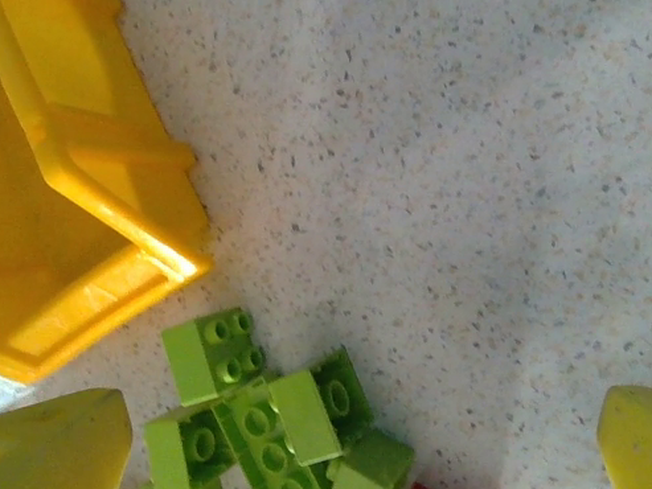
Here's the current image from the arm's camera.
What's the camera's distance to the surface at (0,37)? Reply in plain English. Close to 18 centimeters.
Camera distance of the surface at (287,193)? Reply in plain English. The camera is 22 centimeters from the surface at (287,193).
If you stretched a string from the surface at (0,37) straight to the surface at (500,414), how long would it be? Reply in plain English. Best guess: 22 centimeters.
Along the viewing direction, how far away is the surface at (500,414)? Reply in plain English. Looks like 19 centimeters.
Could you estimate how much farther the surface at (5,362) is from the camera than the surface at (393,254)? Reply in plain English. My estimate is 3 centimeters.
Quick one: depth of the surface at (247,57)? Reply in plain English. Maybe 23 centimeters.
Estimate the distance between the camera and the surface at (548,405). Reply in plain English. Roughly 18 centimeters from the viewpoint.
